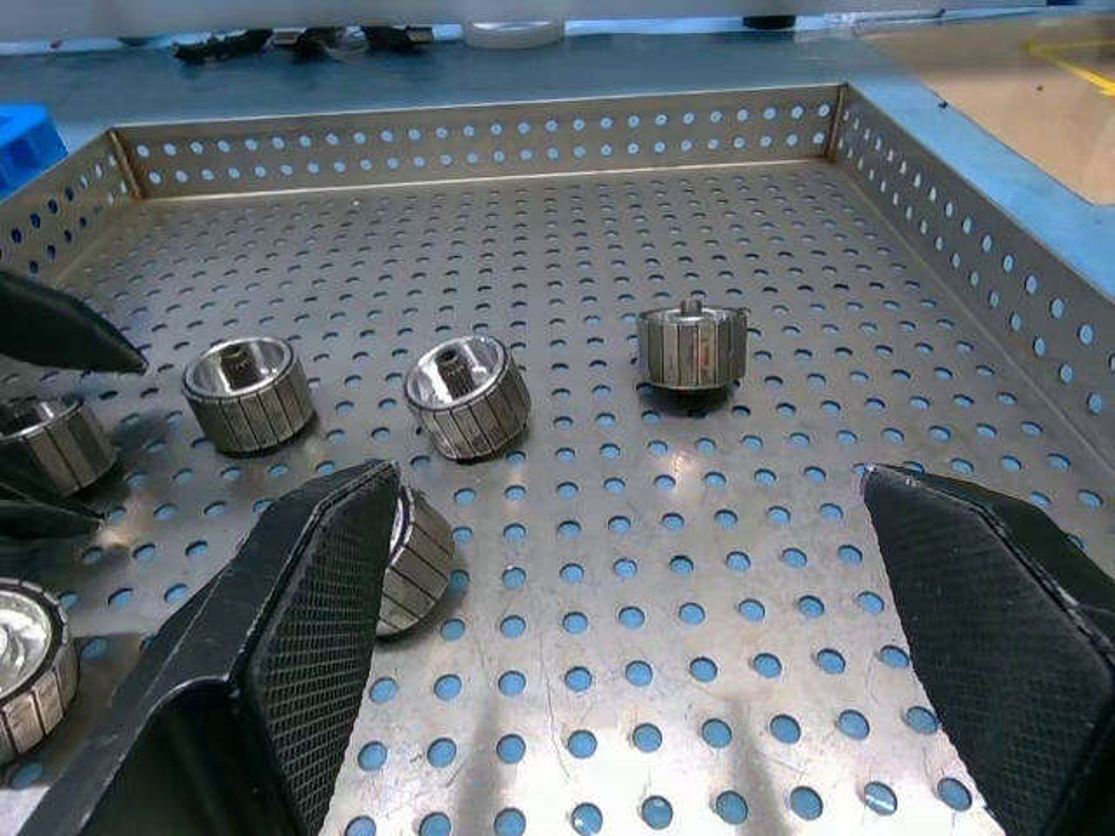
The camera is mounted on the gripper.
Not the length, the width: how wide is the shiny ribbed metal roller located at (246, 387) (centimetres)? A rough figure will do.

3cm

